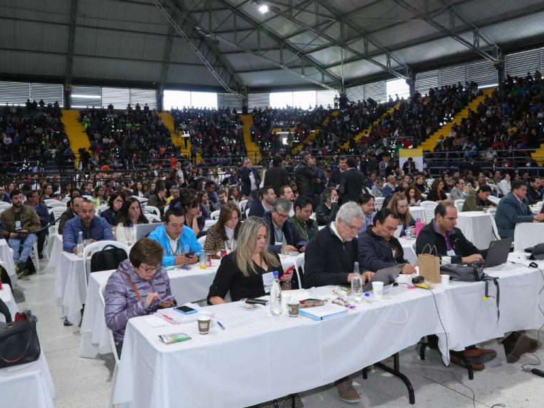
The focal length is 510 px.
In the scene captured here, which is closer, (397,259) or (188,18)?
(397,259)

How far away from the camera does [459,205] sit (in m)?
9.73

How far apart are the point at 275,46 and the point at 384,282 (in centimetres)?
2454

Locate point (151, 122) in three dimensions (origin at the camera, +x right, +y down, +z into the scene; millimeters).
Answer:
(-6553, -4465, 27797)

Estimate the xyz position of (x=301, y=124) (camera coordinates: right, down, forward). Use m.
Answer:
(1.76, -4.78, 30.56)

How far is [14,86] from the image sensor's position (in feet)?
87.9

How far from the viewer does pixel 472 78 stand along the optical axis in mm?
24344

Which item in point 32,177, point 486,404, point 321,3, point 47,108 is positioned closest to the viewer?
point 486,404

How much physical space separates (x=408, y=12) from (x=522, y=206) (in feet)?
50.7

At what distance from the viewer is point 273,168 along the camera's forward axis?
8.59 meters

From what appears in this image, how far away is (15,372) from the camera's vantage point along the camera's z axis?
253cm

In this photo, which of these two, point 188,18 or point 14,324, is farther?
point 188,18

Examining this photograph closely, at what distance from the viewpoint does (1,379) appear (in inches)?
95.0

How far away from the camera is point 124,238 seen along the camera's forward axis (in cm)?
616

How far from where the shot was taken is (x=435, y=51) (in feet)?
77.8

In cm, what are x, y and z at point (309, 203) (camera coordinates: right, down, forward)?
(44, 0, 585)

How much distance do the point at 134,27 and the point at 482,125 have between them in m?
16.6

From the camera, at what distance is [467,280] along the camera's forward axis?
3.84m

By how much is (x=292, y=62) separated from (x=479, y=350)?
2561cm

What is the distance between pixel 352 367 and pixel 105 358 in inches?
94.3

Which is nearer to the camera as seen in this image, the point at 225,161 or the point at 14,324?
the point at 14,324

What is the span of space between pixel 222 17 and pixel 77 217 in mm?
21465

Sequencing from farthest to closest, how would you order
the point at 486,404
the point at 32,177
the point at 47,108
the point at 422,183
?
the point at 47,108 → the point at 32,177 → the point at 422,183 → the point at 486,404
